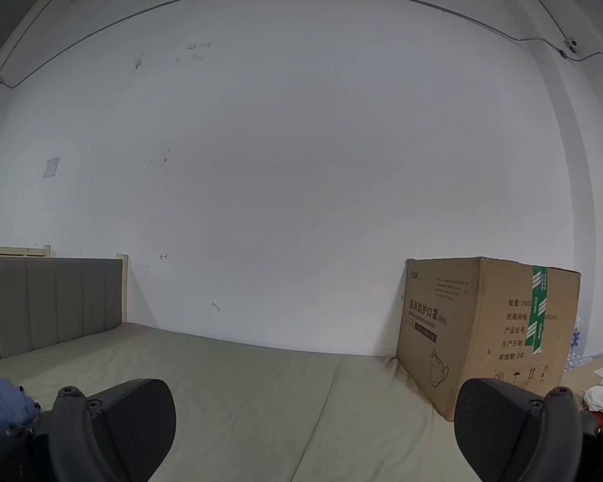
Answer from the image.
Euclidean the surface at <248, 341>–the surface at <507, 248>:
1.54 m.
camera depth of the surface at <248, 341>:
1.18 m.
the surface at <227, 199> vs the surface at <409, 310> nearer camera:
The surface at <409, 310>.
